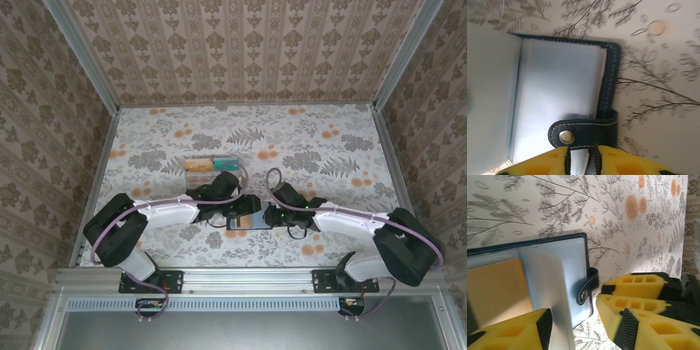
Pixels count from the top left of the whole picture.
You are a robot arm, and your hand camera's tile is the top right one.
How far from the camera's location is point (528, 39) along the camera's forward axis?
118mm

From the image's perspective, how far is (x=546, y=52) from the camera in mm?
113

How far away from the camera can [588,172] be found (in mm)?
109

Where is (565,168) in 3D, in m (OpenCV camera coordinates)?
(-0.008, 0.035, 0.070)

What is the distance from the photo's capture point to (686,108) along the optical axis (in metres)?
0.095

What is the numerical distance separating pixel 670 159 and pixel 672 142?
0.010 metres

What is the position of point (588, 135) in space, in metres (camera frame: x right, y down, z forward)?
(0.003, 0.030, 0.100)

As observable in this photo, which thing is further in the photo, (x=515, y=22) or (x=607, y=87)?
(x=515, y=22)

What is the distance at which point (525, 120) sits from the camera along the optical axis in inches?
4.78

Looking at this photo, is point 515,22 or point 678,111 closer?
point 678,111

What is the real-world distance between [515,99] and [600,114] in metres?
0.066

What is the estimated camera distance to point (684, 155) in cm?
9.6

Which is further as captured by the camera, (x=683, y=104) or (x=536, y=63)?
(x=536, y=63)

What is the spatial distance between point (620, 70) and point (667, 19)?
39 millimetres

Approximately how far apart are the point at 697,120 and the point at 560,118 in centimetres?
8.3

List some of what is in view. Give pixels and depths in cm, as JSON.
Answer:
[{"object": "snap strap", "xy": [583, 132], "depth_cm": 10.0}]

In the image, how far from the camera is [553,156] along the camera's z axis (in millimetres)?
76

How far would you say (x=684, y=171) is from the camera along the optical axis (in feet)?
0.315
